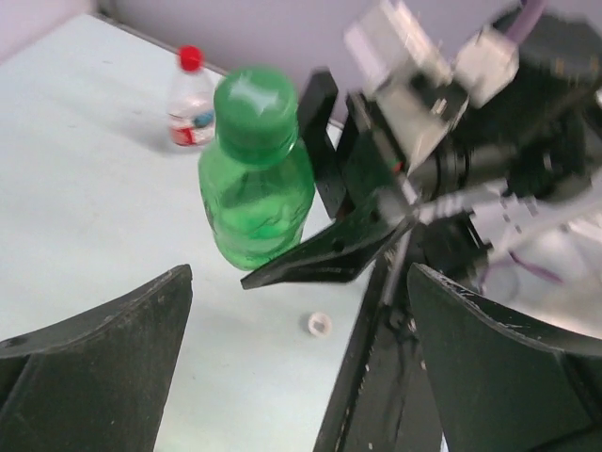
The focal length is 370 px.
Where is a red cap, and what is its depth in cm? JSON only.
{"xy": [191, 56], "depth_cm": 47.0}
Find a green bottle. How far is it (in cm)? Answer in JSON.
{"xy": [256, 176], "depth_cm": 15.9}
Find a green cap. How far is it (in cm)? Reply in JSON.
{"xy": [256, 98], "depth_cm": 12.9}
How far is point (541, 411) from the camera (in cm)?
6.7
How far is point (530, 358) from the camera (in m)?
0.07
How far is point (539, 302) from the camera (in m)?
0.61
